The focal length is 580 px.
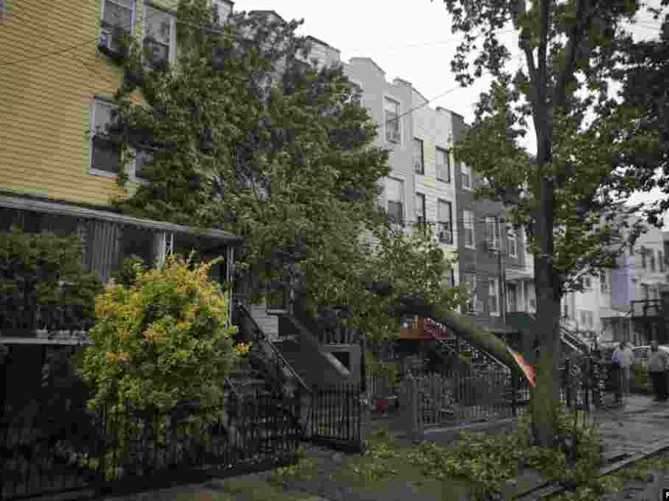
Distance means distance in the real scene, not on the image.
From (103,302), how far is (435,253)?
6358 millimetres

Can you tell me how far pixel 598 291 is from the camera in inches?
1670

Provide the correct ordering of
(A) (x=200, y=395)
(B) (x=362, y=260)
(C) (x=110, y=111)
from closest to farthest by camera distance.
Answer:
(A) (x=200, y=395) < (B) (x=362, y=260) < (C) (x=110, y=111)

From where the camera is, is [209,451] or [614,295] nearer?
[209,451]

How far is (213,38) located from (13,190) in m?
6.50

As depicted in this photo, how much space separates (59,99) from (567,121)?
11.3 metres

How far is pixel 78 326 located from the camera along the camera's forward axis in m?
9.28

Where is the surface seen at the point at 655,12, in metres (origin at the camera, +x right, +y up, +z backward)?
(6.72, 5.00, -12.37)

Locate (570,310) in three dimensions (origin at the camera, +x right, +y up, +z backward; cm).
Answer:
(1540, -394, -3843)

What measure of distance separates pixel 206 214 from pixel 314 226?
262cm

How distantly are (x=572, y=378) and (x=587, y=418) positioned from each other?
8.22 feet

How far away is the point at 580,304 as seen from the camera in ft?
133

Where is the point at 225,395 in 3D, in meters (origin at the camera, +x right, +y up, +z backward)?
(-1.76, -2.35, -9.37)

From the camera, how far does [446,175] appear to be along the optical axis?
27255 millimetres

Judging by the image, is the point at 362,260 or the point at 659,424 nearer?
the point at 362,260

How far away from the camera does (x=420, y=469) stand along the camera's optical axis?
30.9 ft

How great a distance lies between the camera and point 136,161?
14.9 meters

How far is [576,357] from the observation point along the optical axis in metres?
21.7

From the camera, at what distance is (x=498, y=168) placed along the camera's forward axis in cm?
1098

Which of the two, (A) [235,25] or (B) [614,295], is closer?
(A) [235,25]

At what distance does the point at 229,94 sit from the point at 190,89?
1.04m

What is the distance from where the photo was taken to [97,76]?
47.5 ft

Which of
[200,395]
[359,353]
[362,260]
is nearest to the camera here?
[200,395]
